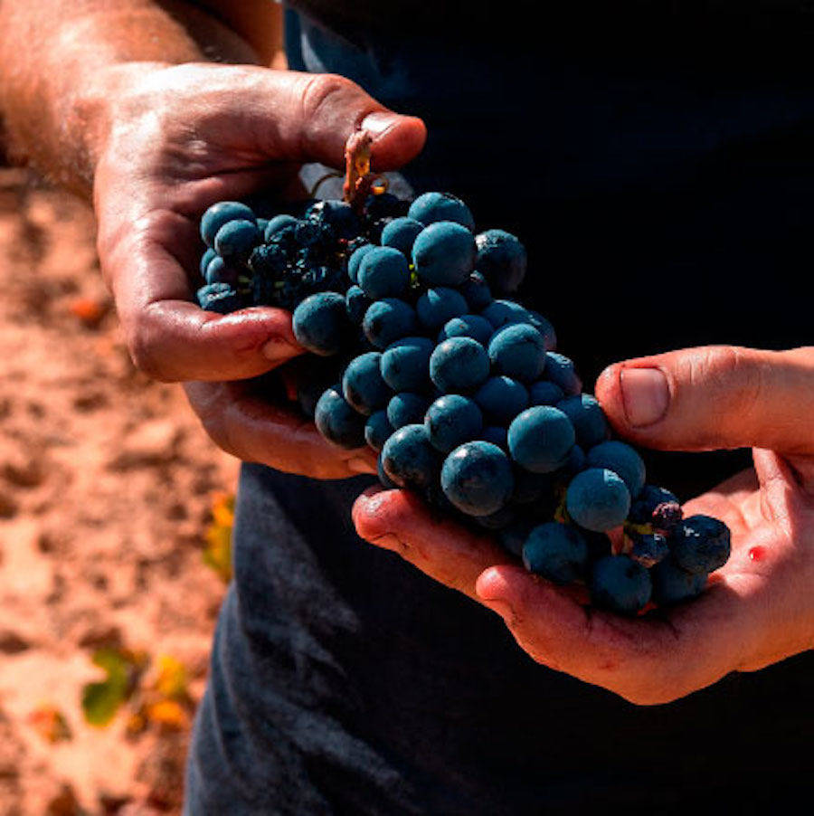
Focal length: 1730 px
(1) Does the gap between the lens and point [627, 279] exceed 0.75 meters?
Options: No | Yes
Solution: No
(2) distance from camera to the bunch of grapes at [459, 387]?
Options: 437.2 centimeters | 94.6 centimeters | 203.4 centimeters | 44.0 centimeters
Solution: 44.0 centimeters
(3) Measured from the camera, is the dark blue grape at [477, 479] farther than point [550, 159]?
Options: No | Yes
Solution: No
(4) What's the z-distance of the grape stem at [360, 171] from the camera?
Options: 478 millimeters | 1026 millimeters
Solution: 478 millimeters
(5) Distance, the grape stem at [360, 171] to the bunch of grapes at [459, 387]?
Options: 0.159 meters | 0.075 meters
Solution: 0.075 meters
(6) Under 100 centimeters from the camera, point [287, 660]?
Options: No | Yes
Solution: Yes
